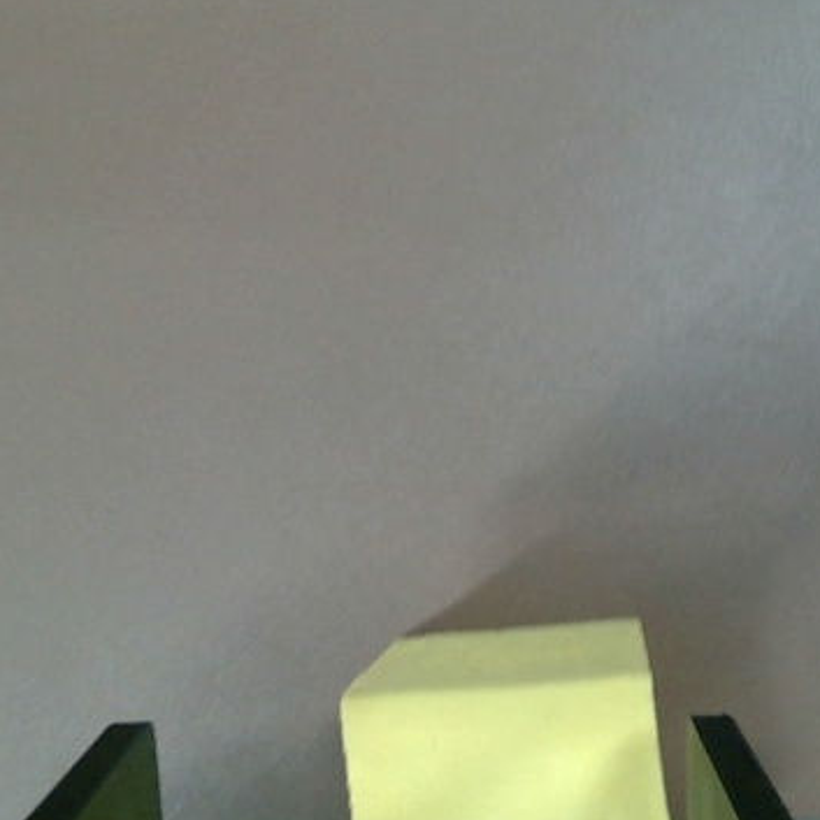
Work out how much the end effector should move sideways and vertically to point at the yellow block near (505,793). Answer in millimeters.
right: 15, then down: 19
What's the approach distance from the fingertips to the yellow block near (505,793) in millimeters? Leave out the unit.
12
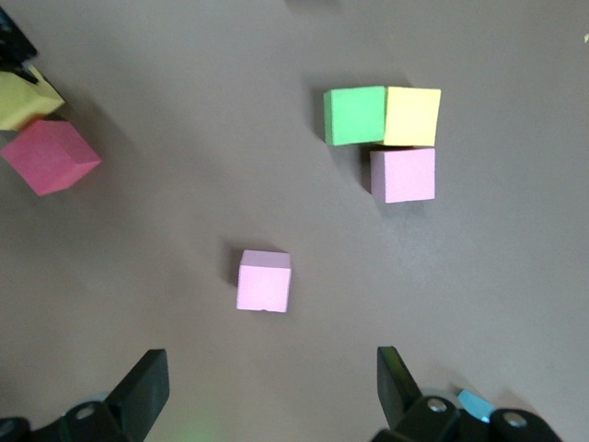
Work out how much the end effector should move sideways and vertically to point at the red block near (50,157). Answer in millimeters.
left: 257, then up: 105
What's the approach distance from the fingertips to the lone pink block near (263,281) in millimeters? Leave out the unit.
271
